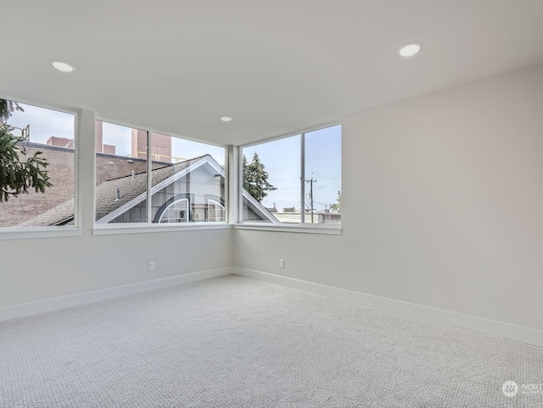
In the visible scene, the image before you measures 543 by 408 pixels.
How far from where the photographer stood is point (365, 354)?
238cm

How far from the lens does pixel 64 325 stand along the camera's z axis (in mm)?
3011

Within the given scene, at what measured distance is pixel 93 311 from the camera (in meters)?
3.40

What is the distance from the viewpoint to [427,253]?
3.17 m

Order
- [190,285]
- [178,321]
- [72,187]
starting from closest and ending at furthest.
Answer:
[178,321]
[72,187]
[190,285]

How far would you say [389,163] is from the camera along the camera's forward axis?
3477mm

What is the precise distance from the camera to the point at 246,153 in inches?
219

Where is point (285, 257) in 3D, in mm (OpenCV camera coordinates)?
(214, 785, 4594)

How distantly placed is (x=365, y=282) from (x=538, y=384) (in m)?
1.82

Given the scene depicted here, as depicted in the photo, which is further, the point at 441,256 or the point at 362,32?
the point at 441,256

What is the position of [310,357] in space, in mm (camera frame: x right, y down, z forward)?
(295, 1151, 2343)

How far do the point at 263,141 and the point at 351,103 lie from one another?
2.01 metres

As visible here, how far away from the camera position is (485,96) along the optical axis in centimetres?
280

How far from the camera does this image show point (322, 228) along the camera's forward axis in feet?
13.6

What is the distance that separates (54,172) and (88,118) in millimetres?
744

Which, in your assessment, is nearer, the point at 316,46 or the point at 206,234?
the point at 316,46

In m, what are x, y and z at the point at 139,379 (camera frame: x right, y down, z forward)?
(-0.85, 1.14, 2.05)

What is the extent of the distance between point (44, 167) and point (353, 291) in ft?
12.6

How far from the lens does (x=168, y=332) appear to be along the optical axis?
9.24 ft

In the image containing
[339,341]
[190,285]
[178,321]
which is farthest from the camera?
[190,285]

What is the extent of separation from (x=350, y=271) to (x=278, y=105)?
2.15 meters

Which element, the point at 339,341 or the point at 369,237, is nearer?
the point at 339,341

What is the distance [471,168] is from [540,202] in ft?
1.91
